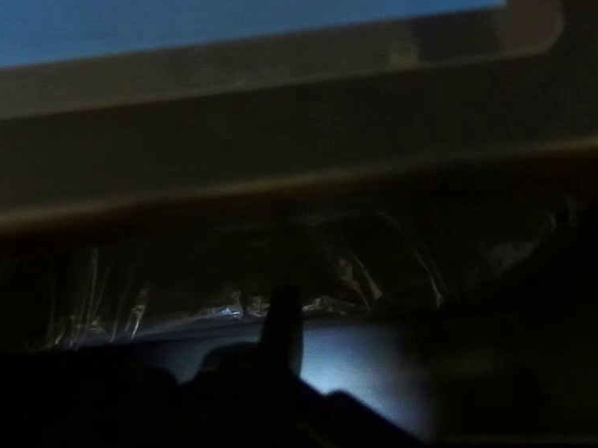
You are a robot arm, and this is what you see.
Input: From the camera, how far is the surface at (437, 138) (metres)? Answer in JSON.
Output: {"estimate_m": 0.074}
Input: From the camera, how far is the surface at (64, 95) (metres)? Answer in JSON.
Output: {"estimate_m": 0.083}
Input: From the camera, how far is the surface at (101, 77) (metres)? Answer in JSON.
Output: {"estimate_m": 0.082}
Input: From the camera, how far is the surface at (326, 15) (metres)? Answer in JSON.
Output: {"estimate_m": 0.079}
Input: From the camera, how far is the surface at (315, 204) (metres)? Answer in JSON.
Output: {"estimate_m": 0.080}
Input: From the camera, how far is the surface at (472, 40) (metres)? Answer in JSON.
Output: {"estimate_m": 0.076}
